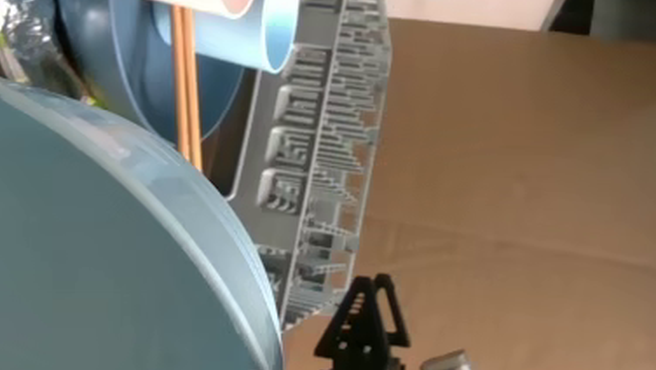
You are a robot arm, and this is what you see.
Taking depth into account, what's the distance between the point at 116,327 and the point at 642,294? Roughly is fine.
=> 1.09m
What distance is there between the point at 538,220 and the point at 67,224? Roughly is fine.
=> 1.05m
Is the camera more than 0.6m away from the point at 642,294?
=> Yes
